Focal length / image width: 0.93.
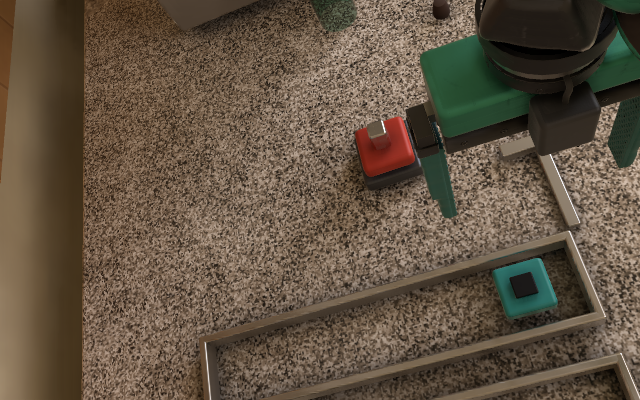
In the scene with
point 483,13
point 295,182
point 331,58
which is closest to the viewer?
point 483,13

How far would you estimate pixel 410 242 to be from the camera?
0.86 metres

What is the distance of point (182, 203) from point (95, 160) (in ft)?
0.77

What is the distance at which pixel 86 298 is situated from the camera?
100.9 centimetres

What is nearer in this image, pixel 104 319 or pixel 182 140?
pixel 104 319

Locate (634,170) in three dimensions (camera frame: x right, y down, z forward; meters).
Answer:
(0.422, -0.040, 0.800)

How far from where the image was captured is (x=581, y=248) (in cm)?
78.1

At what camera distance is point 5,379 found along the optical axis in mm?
1103

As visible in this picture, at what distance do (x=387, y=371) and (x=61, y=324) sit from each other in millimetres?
834

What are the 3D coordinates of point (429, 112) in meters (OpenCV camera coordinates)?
(0.068, -0.055, 0.372)

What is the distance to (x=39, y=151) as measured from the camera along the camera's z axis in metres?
1.41

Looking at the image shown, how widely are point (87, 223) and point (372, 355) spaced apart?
22.93 inches

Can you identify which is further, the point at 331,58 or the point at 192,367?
the point at 331,58

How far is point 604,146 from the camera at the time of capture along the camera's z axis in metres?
0.83

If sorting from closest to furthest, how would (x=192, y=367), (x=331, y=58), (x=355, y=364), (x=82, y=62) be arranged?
(x=355, y=364), (x=192, y=367), (x=331, y=58), (x=82, y=62)

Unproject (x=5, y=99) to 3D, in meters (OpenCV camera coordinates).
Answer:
(-0.654, -0.209, 1.240)

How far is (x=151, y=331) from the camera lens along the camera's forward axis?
37.08 inches

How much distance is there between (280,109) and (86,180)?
39.8 centimetres

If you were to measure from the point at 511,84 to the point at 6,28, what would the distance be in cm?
131.7

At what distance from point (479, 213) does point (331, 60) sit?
1.279ft

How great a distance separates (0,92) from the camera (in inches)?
48.50

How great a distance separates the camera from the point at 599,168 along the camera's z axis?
0.82 m
